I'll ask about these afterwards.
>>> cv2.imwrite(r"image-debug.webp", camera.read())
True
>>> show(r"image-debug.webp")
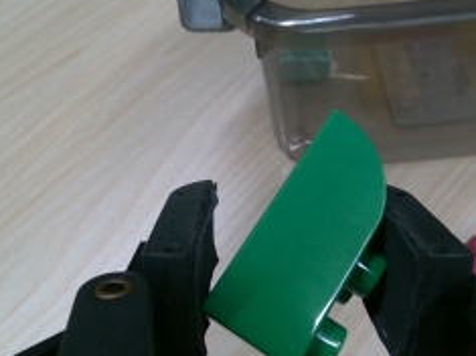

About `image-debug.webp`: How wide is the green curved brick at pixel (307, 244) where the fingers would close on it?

27 mm.

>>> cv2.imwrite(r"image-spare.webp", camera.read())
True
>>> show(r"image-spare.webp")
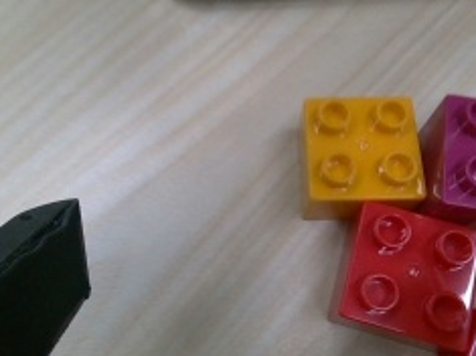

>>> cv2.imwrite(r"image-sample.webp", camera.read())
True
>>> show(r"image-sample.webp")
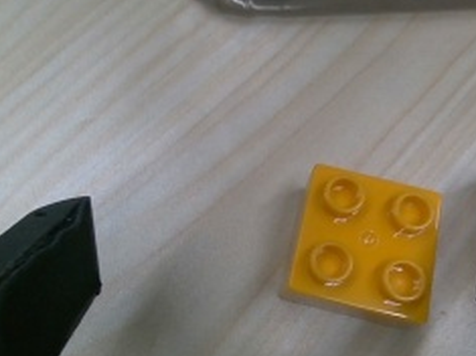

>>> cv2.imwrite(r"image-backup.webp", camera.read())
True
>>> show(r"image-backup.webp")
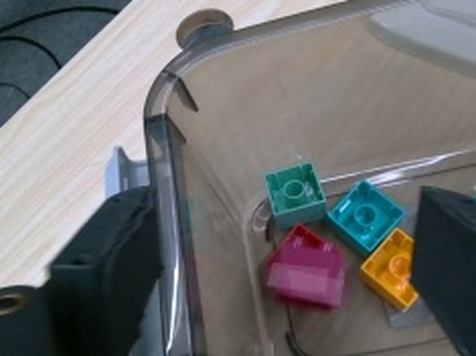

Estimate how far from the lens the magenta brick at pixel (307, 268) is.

250 mm.

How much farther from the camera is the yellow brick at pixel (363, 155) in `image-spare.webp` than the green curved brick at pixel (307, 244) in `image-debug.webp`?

34 mm.

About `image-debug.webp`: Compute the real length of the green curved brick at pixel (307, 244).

47 mm.

